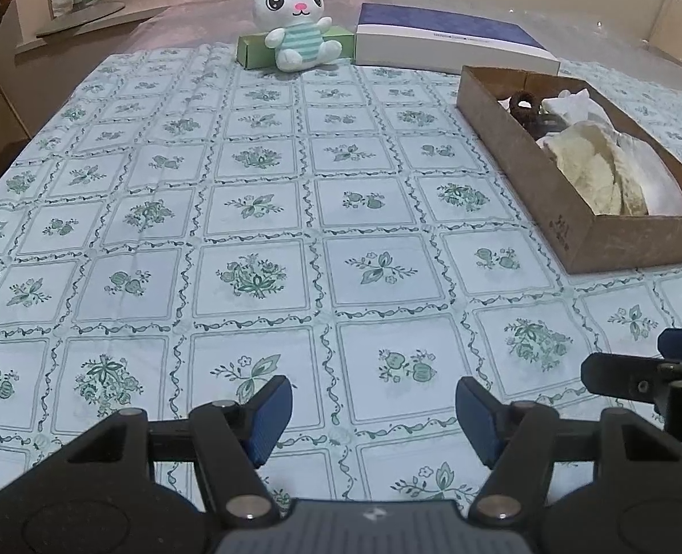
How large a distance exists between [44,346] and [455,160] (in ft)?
1.424

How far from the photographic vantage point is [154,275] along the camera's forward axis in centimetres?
31.5

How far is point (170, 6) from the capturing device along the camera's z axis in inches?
46.61

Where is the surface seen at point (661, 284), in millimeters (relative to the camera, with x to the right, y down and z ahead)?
(302, 6, 321)

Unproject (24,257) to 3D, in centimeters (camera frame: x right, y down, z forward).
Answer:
(-30.0, -1.9, 32.2)

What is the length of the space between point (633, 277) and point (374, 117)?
14.05 inches

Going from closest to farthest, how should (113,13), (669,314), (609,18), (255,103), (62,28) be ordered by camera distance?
(669,314), (255,103), (62,28), (113,13), (609,18)

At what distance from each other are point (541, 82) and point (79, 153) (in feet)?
2.086

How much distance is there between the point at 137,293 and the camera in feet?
0.991

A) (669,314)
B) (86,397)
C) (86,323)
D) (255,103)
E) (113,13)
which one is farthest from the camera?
(113,13)

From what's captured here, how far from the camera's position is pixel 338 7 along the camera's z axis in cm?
93.9

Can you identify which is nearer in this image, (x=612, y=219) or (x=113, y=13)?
(x=612, y=219)

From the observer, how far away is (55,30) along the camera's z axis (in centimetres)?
110.8

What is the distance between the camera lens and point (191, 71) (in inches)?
24.48

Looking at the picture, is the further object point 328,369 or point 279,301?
point 279,301

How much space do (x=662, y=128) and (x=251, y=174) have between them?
0.719m

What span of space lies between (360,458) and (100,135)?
0.495m

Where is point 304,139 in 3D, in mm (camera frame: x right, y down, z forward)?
(-43, -154, 465)

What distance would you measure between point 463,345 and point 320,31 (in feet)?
1.825

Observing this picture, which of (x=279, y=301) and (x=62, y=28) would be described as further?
(x=62, y=28)

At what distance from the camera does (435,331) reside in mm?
291

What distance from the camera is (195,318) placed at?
0.954ft

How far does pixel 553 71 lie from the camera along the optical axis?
2.025ft
